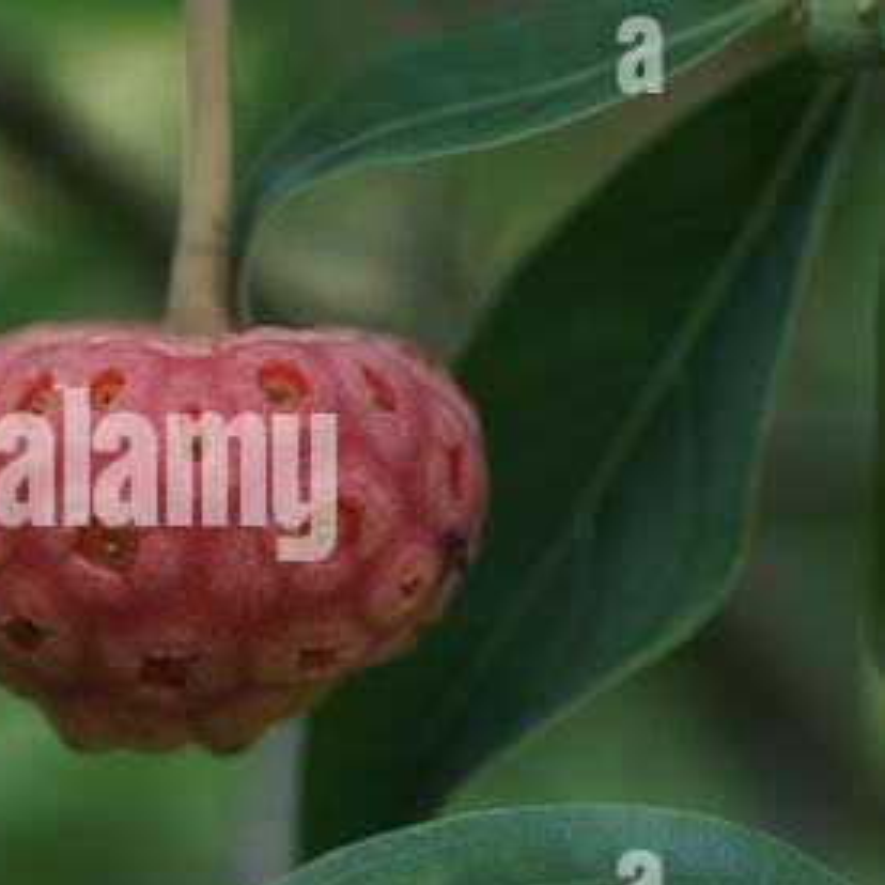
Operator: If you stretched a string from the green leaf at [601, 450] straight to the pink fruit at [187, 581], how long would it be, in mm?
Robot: ~41 mm
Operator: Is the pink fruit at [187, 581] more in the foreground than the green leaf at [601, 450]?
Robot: yes
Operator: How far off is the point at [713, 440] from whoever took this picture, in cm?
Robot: Roughly 23.9 cm.
